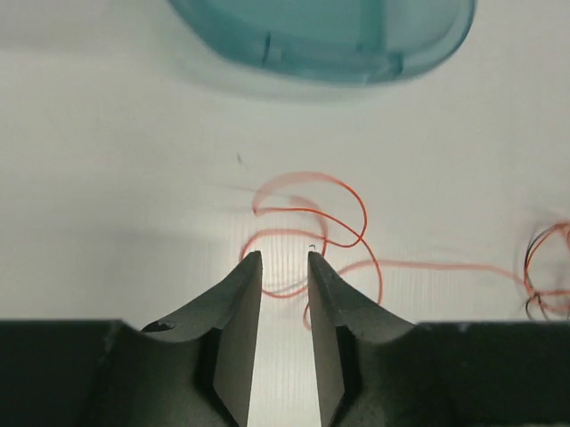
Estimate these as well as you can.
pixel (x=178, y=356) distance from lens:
4.6cm
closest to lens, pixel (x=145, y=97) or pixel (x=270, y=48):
Pixel (x=270, y=48)
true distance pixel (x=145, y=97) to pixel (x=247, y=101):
8.6cm
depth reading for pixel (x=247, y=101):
31.5cm
